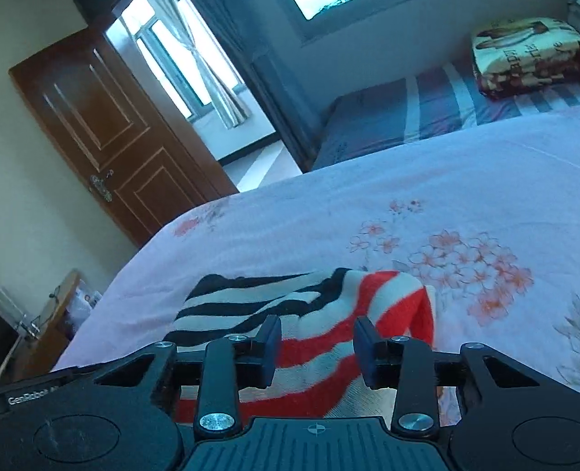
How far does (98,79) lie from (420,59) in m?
1.979

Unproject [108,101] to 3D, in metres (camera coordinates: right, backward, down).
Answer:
(-1.214, -1.872, -0.878)

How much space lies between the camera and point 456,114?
38.99 inches

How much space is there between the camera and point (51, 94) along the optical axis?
60.99 inches

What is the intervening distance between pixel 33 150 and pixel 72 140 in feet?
0.869

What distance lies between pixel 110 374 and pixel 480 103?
1.217 meters

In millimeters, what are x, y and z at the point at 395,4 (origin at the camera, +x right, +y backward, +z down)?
(501, -1331, -1155)

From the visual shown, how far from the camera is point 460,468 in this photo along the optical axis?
40 millimetres

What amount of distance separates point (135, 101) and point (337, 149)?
1.596 m

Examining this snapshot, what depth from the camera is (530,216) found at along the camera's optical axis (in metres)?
0.231

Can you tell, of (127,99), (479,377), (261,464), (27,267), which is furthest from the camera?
(127,99)

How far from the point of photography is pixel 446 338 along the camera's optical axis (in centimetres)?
20.3

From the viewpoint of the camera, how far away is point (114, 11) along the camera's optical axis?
1.761 m

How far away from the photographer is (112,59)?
1894 mm

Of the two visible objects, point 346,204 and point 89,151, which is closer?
point 346,204

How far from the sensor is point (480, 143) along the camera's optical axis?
34.2 centimetres

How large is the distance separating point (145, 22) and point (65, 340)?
12.299 feet

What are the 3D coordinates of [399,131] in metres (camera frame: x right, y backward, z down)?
(0.382, -1.113, -0.372)

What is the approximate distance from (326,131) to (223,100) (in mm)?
2503

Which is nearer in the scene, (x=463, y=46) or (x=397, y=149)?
(x=397, y=149)

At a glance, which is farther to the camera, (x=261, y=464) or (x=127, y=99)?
(x=127, y=99)

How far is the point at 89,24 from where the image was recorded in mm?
1793

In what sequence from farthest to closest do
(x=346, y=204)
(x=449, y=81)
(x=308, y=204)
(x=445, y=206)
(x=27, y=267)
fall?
(x=27, y=267) → (x=449, y=81) → (x=308, y=204) → (x=346, y=204) → (x=445, y=206)
